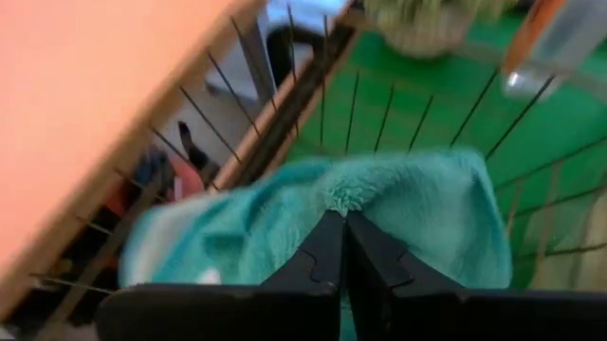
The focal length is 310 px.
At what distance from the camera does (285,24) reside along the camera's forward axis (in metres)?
0.345

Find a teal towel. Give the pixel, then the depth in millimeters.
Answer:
(285, 228), 120 millimeters

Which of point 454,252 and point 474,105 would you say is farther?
point 474,105

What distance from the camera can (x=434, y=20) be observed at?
257mm

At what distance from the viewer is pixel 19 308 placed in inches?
9.46

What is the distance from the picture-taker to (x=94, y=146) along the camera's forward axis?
0.283 metres

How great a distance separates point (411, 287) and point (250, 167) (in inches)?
8.93

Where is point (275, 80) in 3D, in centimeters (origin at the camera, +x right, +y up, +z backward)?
(-3.2, 9.8, -32.1)

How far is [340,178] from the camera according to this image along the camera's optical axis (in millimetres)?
109

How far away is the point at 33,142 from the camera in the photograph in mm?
292

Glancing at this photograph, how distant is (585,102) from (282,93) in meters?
0.289

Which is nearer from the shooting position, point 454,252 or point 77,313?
point 454,252

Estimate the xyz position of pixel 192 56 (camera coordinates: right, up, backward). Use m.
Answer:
(-0.123, 0.126, -0.329)

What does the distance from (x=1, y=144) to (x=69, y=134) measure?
0.067m

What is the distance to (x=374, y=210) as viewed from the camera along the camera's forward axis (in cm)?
10.6

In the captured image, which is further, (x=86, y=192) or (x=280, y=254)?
(x=86, y=192)

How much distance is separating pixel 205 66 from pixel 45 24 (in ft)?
0.769

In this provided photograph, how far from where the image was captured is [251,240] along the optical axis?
0.420 feet
